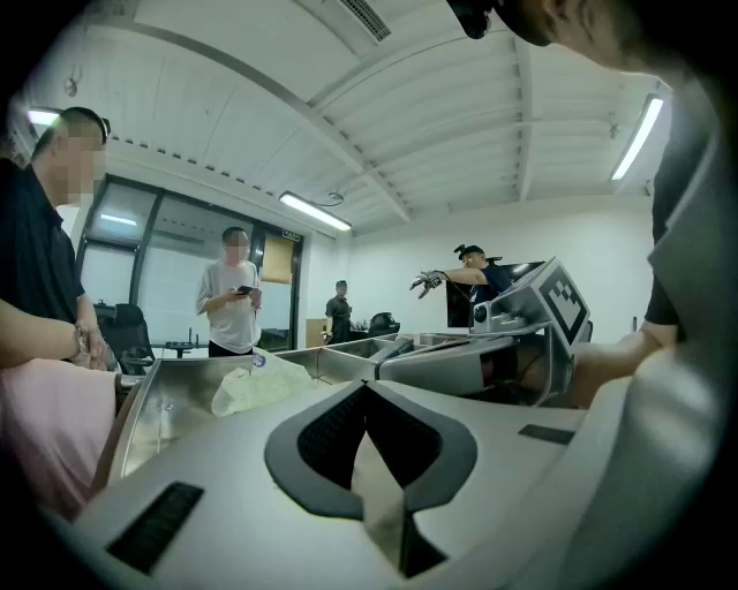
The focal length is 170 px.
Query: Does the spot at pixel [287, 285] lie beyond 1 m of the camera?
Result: yep
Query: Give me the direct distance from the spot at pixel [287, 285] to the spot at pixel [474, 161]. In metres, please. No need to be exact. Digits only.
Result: 3.4
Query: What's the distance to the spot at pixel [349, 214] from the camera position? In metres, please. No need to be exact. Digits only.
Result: 3.1
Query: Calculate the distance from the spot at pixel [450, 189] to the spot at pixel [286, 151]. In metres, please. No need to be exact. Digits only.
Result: 2.3
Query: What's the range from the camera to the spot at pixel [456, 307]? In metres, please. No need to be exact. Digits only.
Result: 2.3
